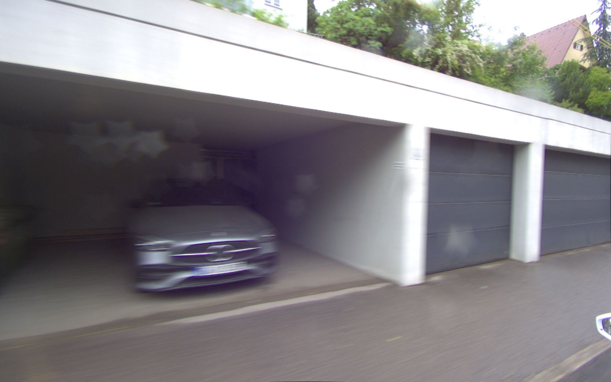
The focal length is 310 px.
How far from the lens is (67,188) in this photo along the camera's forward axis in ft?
22.8

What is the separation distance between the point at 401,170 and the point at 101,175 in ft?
22.1

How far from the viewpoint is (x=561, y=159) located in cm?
749

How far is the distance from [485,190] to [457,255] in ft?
4.54

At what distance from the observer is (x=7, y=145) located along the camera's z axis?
5872mm

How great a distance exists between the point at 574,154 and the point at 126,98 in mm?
9922

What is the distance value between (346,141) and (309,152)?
4.04 feet

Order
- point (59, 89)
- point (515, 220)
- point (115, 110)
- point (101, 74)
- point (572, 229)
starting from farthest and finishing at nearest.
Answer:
point (572, 229) > point (515, 220) > point (115, 110) > point (59, 89) > point (101, 74)

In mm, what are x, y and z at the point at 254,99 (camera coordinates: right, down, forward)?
(-573, -962, 3345)

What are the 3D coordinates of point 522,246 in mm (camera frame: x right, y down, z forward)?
(4235, 1015, 6188)

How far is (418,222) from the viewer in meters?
4.53

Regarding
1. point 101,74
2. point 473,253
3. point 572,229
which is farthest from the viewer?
point 572,229

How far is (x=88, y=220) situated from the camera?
718 cm

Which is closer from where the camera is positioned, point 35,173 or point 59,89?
point 59,89

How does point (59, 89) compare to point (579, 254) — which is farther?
point (579, 254)

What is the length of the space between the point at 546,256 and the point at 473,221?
7.04 ft

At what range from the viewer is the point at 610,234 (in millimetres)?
9292

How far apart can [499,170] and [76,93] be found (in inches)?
281

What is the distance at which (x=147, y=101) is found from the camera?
4.31m

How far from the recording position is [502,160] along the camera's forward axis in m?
6.23

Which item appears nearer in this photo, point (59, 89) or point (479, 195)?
point (59, 89)

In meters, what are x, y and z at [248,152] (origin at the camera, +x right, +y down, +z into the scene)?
(-1.97, -1.29, 10.33)

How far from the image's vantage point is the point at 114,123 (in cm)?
607
